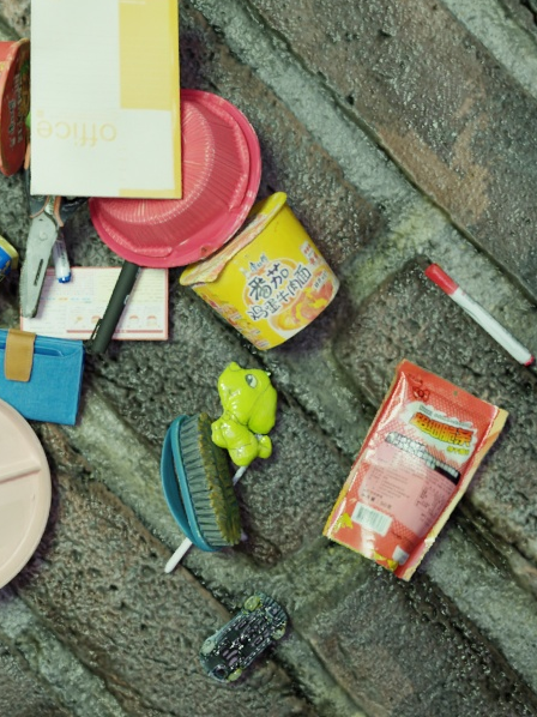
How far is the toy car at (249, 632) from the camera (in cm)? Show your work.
Opposite edges: (207, 674), (279, 603)
True size parallel to the image plane: about 10.7 cm
Size in the image = sqrt((279 - 207)^2 + (674 - 603)^2) = 101 px
Focal length: about 1100 px
Distance = focal length * true size / size in the image = 1100 * 10.7 / 101 = 116.5 cm
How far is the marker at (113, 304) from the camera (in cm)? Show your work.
Opposite edges: (134, 263), (93, 355)
True size parallel to the image plane: about 10.4 cm
Size in the image = sqrt((134 - 93)^2 + (355 - 263)^2) = 101 px
Distance = focal length * true size / size in the image = 1100 * 10.4 / 101 = 113.3 cm
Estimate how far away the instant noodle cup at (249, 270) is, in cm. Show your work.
Opposite edges: (182, 285), (285, 193)
True size parallel to the image plane: about 14.0 cm
Size in the image = sqrt((285 - 182)^2 + (285 - 193)^2) = 138 px
Distance = focal length * true size / size in the image = 1100 * 14.0 / 138 = 111.6 cm
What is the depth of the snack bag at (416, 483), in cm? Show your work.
Opposite edges: (456, 386), (368, 559)
True size parallel to the image plane: about 20.2 cm
Size in the image = sqrt((456 - 368)^2 + (559 - 386)^2) = 194 px
Distance = focal length * true size / size in the image = 1100 * 20.2 / 194 = 114.5 cm
